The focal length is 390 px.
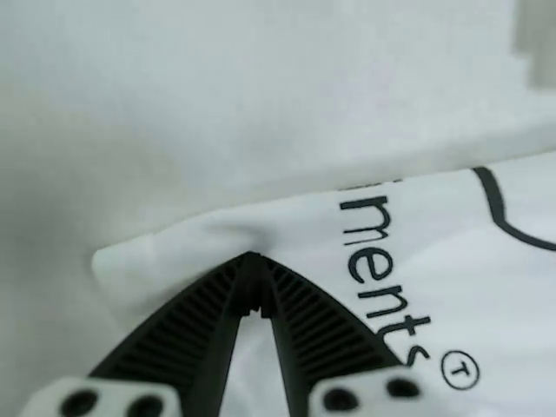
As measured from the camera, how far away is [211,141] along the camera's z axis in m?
0.108

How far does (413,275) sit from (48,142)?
0.122 meters

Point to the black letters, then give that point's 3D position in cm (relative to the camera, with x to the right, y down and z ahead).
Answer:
(373, 269), at (3.3, 2.1, 13.6)

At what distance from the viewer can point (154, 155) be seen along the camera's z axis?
0.358 feet

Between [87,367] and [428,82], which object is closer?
[428,82]

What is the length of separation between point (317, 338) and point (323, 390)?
19 mm

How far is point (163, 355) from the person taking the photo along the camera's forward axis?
0.287ft

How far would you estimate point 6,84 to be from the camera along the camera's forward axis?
0.101m

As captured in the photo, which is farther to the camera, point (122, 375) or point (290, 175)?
point (290, 175)

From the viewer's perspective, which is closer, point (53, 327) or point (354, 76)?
point (354, 76)

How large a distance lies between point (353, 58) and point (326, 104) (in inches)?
0.51

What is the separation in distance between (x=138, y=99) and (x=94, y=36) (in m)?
0.017

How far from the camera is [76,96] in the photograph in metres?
0.103

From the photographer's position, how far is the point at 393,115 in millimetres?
105

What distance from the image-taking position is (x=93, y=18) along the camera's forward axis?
9.6cm

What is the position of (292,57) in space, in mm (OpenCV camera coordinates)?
(4, -38, 99)

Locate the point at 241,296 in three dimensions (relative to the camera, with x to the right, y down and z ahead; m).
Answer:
(-0.011, 0.026, 0.117)

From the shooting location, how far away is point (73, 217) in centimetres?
11.6
